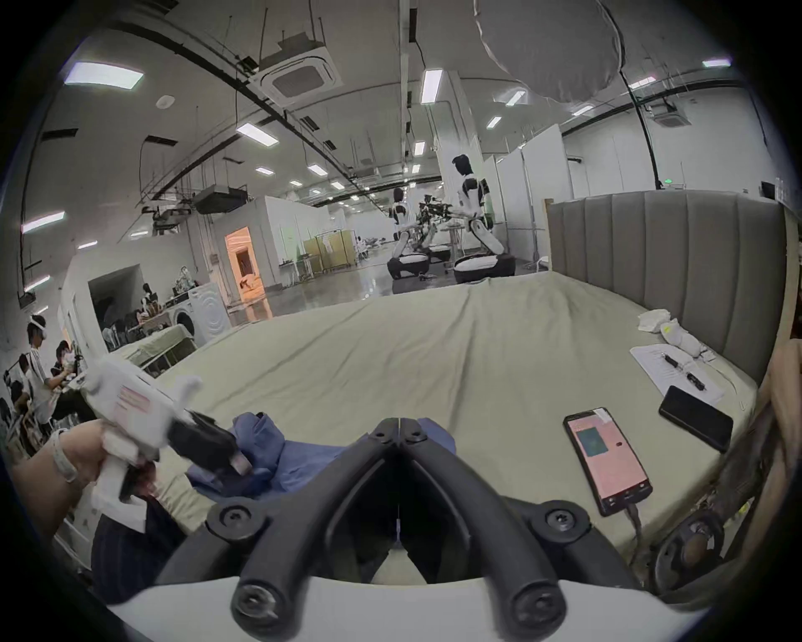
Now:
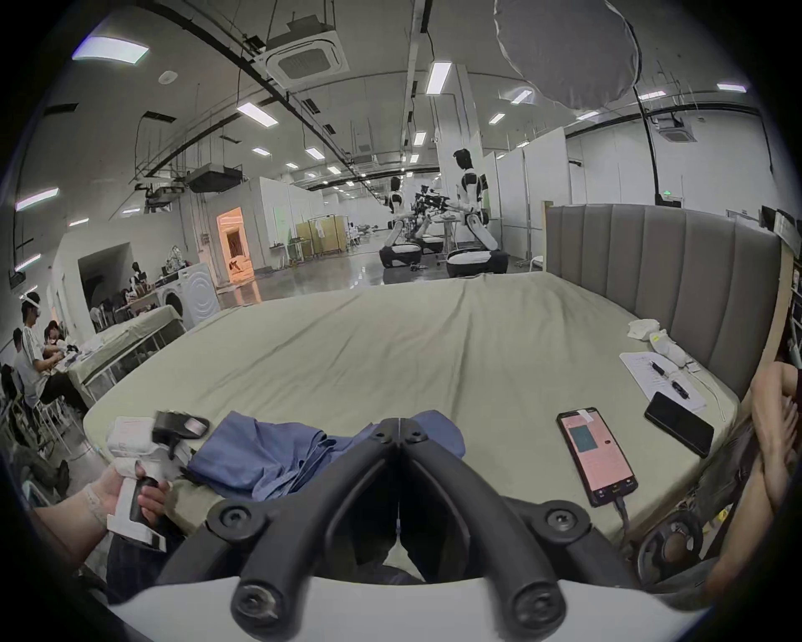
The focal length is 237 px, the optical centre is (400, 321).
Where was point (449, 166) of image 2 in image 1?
[450, 174]
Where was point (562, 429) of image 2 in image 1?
[569, 433]
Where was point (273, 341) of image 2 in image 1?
[279, 355]
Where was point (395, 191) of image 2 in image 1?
[398, 202]
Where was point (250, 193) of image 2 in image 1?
[257, 212]
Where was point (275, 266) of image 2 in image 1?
[285, 283]
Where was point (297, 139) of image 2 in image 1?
[299, 157]
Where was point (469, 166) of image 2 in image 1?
[468, 171]
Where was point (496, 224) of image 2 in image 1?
[501, 228]
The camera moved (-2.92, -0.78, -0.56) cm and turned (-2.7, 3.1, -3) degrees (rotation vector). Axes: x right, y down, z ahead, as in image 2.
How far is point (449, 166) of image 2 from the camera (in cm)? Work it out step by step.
Same point in image 1: (450, 174)
Lens distortion: too large to triangulate
Depth by eye ≈ 507.3 cm
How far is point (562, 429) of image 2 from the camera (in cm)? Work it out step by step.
Same point in image 1: (569, 433)
Lens distortion: too large to triangulate
Depth by eye ≈ 28.0 cm
